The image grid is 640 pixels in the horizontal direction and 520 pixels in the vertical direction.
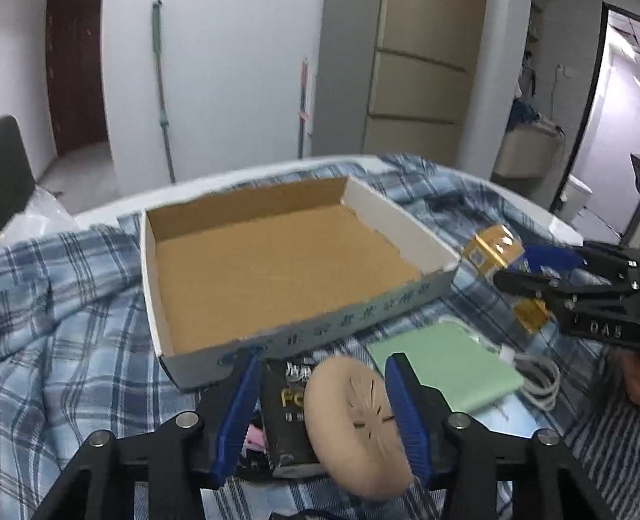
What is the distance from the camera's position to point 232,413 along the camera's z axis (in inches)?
2.96

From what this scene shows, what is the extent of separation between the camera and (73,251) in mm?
224

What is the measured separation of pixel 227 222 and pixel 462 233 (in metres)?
0.280

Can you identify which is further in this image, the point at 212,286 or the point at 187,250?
the point at 187,250

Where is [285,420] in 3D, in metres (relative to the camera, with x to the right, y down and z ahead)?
(-0.017, 0.077, 0.135)

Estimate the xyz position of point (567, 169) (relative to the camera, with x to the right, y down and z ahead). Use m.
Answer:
(1.941, -0.751, 1.813)

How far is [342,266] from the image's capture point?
288 mm

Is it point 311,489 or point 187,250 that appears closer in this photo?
point 311,489

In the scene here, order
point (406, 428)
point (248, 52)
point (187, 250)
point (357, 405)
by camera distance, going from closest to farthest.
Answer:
1. point (406, 428)
2. point (357, 405)
3. point (187, 250)
4. point (248, 52)

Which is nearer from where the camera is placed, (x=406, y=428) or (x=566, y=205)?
(x=406, y=428)

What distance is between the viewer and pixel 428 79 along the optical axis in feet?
3.261

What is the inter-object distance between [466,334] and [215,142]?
1348 millimetres

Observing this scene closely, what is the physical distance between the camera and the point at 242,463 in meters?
0.134

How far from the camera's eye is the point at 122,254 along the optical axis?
0.840ft

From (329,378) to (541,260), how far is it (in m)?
0.203

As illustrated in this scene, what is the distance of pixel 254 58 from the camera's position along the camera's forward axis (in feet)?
3.669

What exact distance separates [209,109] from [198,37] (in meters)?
0.336

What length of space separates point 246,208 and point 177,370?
8.09 inches

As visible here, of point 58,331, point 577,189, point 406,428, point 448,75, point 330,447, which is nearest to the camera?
point 406,428

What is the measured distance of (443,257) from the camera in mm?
263

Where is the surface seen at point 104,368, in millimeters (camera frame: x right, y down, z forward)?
(-148, 72, 167)

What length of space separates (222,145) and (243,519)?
1404 millimetres

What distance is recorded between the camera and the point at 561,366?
0.681ft
